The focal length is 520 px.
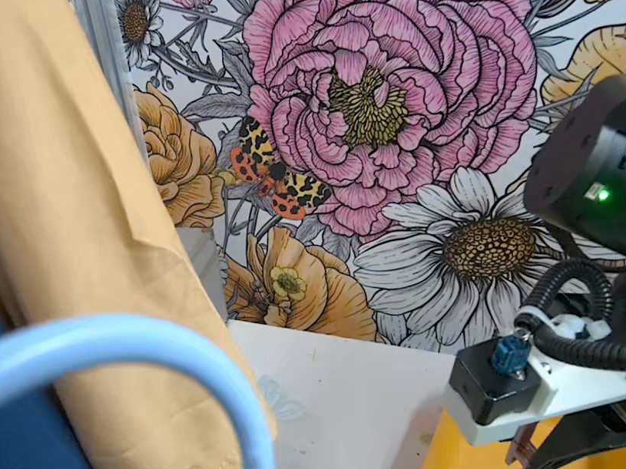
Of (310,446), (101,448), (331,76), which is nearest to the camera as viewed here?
(101,448)

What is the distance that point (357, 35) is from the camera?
0.642m

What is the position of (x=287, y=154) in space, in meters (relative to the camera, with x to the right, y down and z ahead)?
(-0.042, -0.102, 0.734)

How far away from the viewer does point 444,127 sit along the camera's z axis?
0.658m

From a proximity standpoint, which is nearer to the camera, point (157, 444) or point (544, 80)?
point (157, 444)

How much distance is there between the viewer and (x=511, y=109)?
0.630m

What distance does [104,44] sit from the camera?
72.2 cm

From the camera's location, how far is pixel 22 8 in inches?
5.17

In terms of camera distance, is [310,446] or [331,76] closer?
[310,446]

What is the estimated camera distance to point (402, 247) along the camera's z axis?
74.4cm

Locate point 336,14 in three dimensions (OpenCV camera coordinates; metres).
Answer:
(0.020, -0.239, 0.639)

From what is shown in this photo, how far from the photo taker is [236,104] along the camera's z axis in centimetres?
72.5

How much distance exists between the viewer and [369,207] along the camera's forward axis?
0.733 metres

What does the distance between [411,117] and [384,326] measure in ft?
0.985

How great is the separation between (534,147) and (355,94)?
0.691 ft

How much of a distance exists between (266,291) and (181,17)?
1.333 ft

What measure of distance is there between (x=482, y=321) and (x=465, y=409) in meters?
0.486

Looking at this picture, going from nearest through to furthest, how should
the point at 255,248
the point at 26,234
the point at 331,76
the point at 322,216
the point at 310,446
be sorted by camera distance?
the point at 26,234, the point at 310,446, the point at 331,76, the point at 322,216, the point at 255,248

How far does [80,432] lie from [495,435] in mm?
213

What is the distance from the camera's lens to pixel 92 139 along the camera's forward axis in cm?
15.0

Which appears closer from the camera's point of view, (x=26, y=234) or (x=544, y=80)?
(x=26, y=234)

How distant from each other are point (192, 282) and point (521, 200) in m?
0.561

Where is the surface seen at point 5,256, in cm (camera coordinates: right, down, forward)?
(-9.6, 0.6, 14.8)
